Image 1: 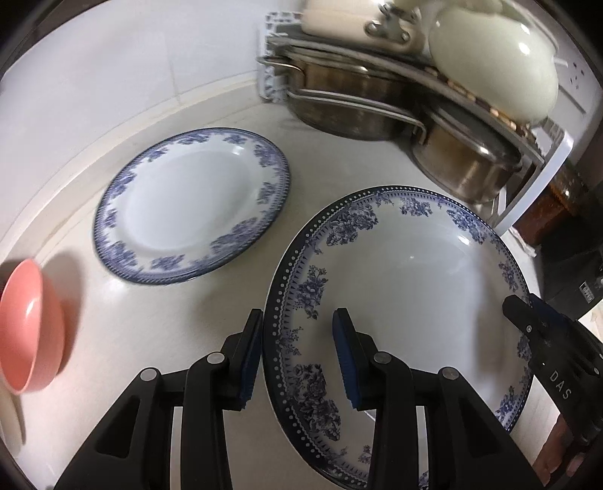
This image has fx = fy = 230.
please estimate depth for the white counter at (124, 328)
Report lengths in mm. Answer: ~139 millimeters.
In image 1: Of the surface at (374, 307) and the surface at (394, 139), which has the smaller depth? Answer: The surface at (374, 307).
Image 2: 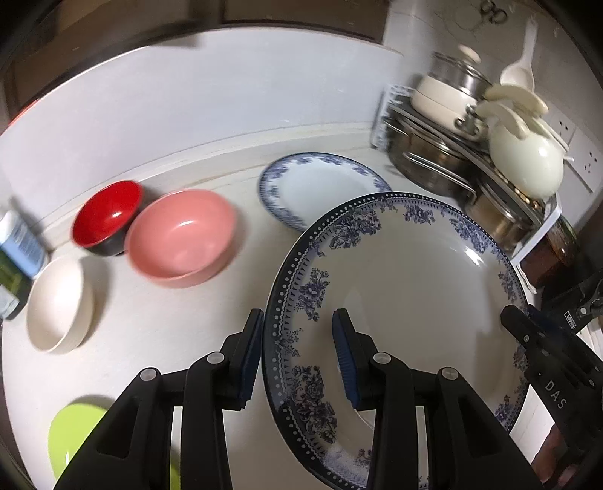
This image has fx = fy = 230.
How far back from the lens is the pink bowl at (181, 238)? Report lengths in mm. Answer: ~257 millimeters.
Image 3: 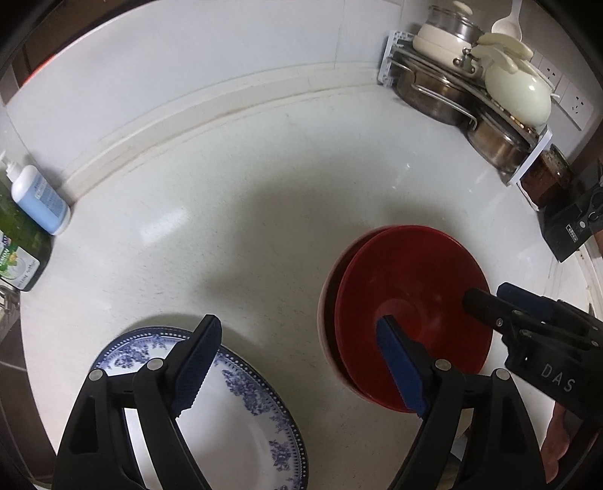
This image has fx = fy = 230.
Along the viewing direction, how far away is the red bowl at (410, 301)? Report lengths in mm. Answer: ~166 millimeters.
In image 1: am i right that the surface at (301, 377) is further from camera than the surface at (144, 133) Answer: No.
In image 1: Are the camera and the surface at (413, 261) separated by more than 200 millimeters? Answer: No.
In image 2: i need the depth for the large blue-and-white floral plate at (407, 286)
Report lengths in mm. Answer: ~152 millimeters.
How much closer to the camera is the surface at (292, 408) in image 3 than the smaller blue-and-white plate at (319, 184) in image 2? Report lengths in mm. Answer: 204 millimeters.
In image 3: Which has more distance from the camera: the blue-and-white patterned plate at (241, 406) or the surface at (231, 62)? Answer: The surface at (231, 62).
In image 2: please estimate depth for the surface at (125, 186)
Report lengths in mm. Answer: ~247 millimeters.
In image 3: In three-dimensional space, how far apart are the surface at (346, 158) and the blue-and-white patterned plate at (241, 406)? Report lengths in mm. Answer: ~304 millimeters.
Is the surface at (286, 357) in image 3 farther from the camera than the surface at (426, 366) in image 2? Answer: Yes.
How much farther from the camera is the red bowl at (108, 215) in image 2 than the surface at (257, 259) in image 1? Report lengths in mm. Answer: 71 millimeters.
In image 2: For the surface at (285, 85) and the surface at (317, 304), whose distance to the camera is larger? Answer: The surface at (285, 85).
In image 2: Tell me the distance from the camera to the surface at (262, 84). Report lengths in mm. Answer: ~279 millimeters.
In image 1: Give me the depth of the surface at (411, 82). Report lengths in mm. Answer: ~193 millimeters.
